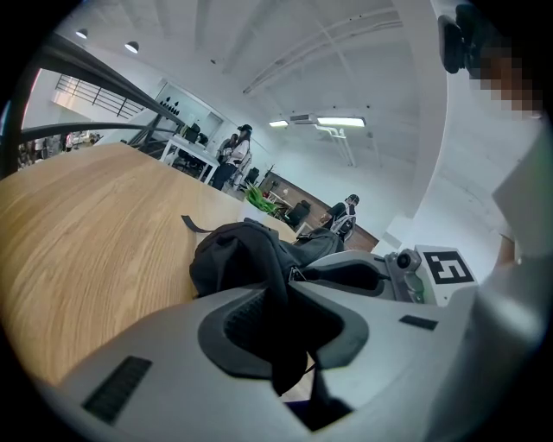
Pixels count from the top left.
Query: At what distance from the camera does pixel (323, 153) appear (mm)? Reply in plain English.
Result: Looking through the camera, pixel (323, 153) is about 4015 millimetres away.
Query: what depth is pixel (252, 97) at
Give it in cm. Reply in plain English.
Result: The camera sees pixel (252, 97) at a depth of 403.6 centimetres.
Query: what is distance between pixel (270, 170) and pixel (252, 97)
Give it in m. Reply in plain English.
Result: The estimated distance from pixel (252, 97) to pixel (270, 170) is 3.131 metres.
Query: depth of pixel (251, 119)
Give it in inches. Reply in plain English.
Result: Looking through the camera, pixel (251, 119) is about 179.0 inches away.
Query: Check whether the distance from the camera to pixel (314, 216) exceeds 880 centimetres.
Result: nope
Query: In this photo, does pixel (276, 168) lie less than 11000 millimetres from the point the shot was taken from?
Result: yep
